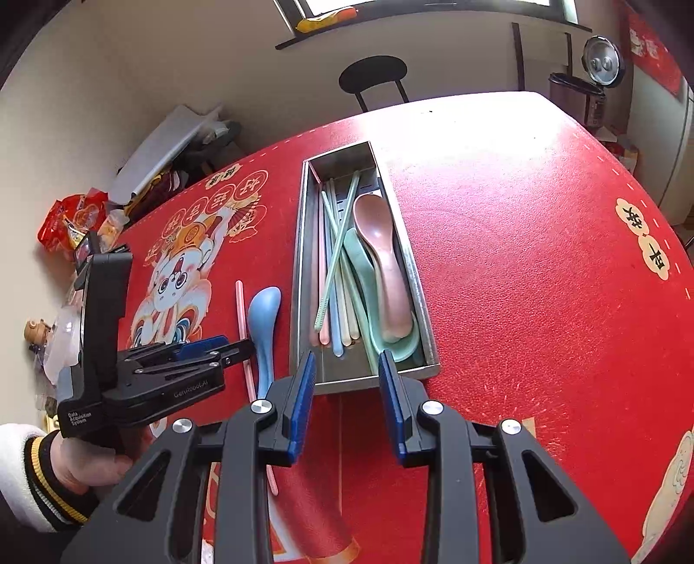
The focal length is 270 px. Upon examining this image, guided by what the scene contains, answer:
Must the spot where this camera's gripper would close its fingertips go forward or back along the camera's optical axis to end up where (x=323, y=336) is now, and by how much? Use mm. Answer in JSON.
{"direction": "forward", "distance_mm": 86}

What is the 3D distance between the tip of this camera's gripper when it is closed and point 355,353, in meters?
0.078

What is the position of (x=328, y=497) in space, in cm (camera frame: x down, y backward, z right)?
(15.3, -15.2, -1.2)

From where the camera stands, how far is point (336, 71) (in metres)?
0.859

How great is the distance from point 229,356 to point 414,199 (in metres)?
0.240

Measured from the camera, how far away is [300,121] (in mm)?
1058

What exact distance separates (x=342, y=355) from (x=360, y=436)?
66 mm

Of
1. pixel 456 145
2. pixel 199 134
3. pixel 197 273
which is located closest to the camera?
pixel 456 145

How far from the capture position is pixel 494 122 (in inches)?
12.16

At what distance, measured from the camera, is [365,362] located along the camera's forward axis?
19.9 cm

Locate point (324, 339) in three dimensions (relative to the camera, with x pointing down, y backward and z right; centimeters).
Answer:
(4.1, -21.5, -1.7)

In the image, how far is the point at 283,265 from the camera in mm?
288

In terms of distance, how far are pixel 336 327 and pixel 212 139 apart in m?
1.054

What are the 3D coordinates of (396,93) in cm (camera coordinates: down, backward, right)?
(-86.0, -93.0, 22.7)

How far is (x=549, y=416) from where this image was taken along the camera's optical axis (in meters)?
0.128

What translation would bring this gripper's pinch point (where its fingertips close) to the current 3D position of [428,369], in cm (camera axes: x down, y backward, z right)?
(1.0, -1.3, 4.7)

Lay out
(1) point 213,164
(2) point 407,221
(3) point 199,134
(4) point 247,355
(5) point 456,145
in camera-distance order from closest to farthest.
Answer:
1. (4) point 247,355
2. (2) point 407,221
3. (5) point 456,145
4. (3) point 199,134
5. (1) point 213,164

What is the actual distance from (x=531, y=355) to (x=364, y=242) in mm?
170

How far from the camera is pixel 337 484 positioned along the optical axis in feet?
0.512

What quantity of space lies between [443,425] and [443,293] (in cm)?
15.4

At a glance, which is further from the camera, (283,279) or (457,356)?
(283,279)

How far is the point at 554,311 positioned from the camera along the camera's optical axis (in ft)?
0.535

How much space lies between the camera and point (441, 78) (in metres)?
0.856

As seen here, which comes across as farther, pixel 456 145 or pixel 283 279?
pixel 456 145

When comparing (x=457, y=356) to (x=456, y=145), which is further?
(x=456, y=145)

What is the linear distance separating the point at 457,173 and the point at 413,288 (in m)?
0.190

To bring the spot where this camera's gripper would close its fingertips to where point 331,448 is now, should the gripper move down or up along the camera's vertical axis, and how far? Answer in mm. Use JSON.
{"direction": "down", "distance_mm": 82}
